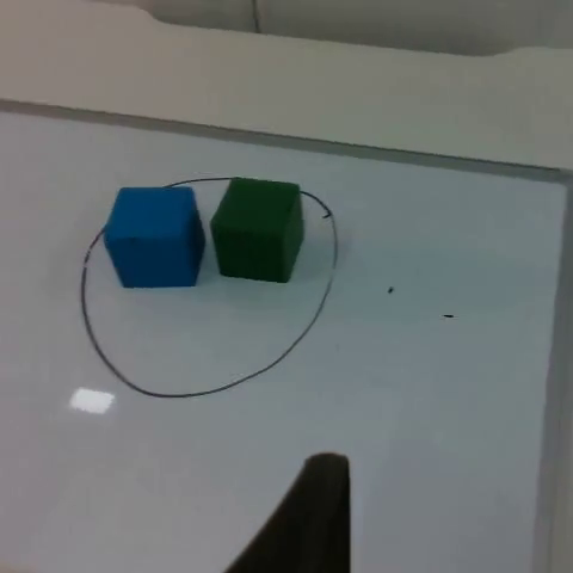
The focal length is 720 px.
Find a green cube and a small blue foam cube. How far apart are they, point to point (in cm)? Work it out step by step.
Green cube: at (258, 229), depth ≈ 46.9 cm
Small blue foam cube: at (155, 233), depth ≈ 46.7 cm
Gap in the image plane ≈ 6.5 cm
Depth gap = 46.9 − 46.7 = 0.2 cm
Total distance = √(gap in the image plane² + depth gap²) = √(6.5² + 0.2²) = 6.5 cm
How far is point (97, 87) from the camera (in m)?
0.674
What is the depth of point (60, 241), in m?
0.535
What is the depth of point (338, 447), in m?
0.420
